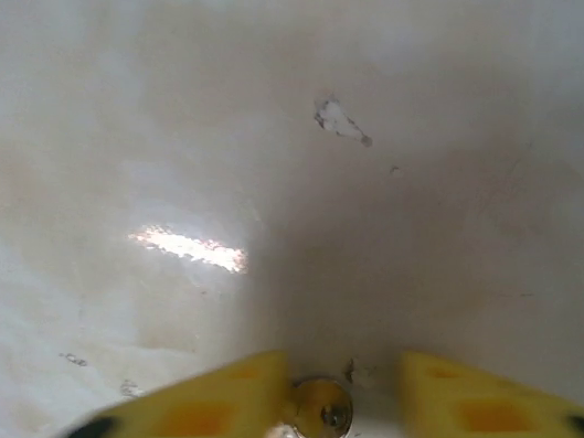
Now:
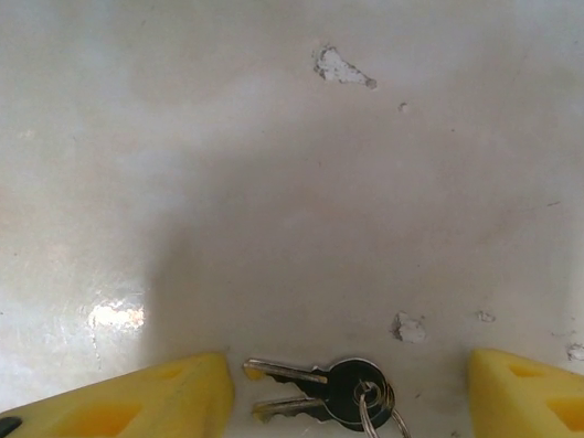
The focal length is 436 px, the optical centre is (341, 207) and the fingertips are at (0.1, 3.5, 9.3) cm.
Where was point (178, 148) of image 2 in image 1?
[176, 164]
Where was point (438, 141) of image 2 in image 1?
[423, 210]
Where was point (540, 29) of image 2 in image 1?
[552, 121]
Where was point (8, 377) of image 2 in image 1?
[10, 324]
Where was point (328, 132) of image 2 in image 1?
[318, 178]
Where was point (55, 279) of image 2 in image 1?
[58, 254]
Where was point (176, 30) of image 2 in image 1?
[192, 56]
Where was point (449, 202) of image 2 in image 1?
[424, 270]
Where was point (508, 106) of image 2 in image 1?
[501, 191]
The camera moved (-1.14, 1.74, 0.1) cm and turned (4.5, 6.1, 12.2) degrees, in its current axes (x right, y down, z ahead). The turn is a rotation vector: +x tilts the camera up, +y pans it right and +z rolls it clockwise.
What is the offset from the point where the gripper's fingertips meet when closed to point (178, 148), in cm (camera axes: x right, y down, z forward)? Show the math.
Match in image 1: (176, 164)
Lens distortion: small
With the camera's turn undone = (176, 164) rotated by (-4.5, -6.1, -12.2) degrees = (119, 239)
Shift in y = 239 - 148 = 91 px
Pixels from centre = 239 - 207 = 32 px
Depth = (focal length × move down - pixels from centre × move ahead) / shift = (436 × 1.74 - 32 × 0.1) / 91 = (758.64 - 3.2) / 91 = 755.44 / 91 = 8.3 cm
Right of the camera = (x - centre x) × depth / focal length = (178 - 341) × 8.3 / 436 = -3.1 cm
Down from the camera = (y - centre y) × depth / focal length = (148 - 207) × 8.3 / 436 = -1.1 cm
Offset = (right, down, depth) - fingertips = (-3.1, -1.1, 8.3) - (0.1, 3.5, 9.3) = (-3.2, -4.6, -1.0) cm
Between the fingers? no
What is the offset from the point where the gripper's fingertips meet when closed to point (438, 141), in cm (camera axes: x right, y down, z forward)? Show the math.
Match in image 1: (423, 210)
Lens distortion: small
With the camera's turn undone = (423, 210) rotated by (-4.5, -6.1, -12.2) degrees = (379, 231)
Shift in y = 231 - 141 = 90 px
Pixels from centre = 231 - 207 = 24 px
Depth = (focal length × move down - pixels from centre × move ahead) / shift = (436 × 1.74 - 24 × 0.1) / 90 = (758.64 - 2.4) / 90 = 756.24 / 90 = 8.4 cm
Right of the camera = (x - centre x) × depth / focal length = (438 - 341) × 8.4 / 436 = 1.9 cm
Down from the camera = (y - centre y) × depth / focal length = (141 - 207) × 8.4 / 436 = -1.3 cm
Offset = (right, down, depth) - fingertips = (1.9, -1.3, 8.4) - (0.1, 3.5, 9.3) = (1.8, -4.8, -0.9) cm
Between the fingers? no
